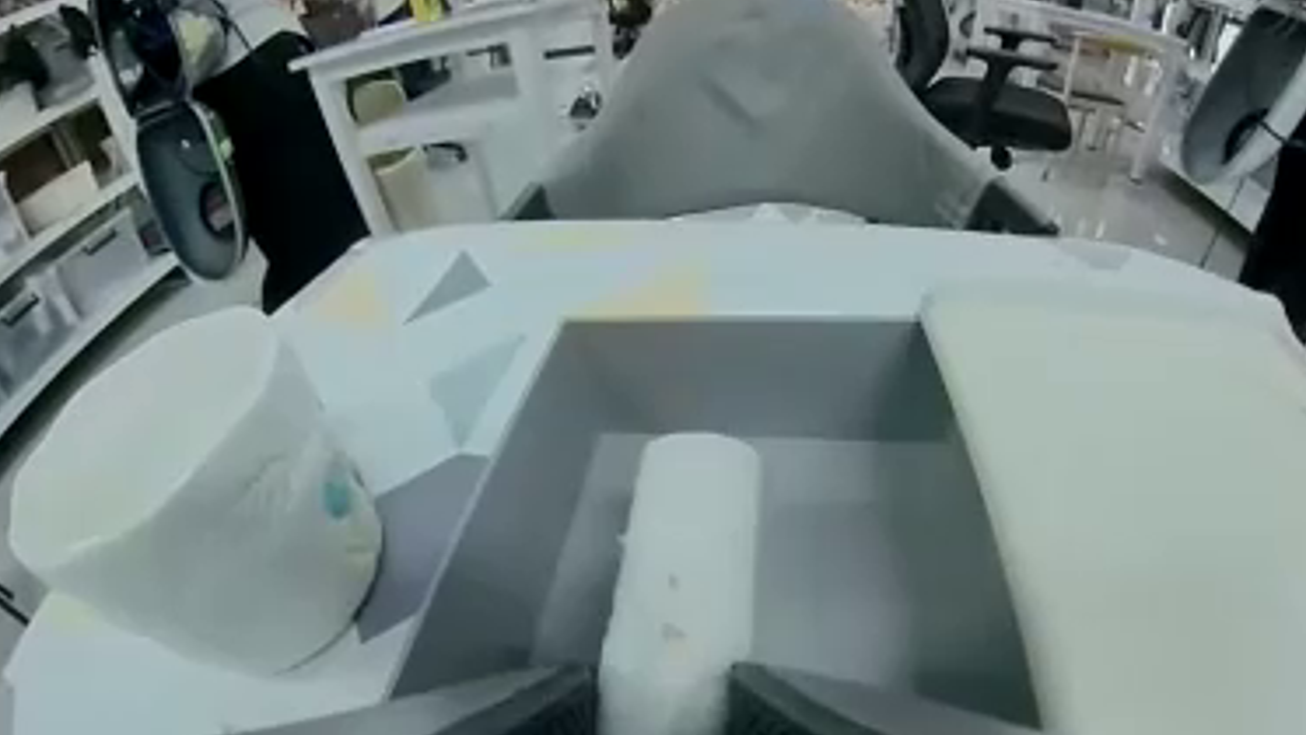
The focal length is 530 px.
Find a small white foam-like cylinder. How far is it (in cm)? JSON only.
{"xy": [684, 568], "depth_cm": 11.3}
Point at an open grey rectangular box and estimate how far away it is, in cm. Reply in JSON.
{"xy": [509, 467], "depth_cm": 15.4}
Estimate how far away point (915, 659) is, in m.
0.143
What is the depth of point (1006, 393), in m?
0.123
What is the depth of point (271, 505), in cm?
12.5
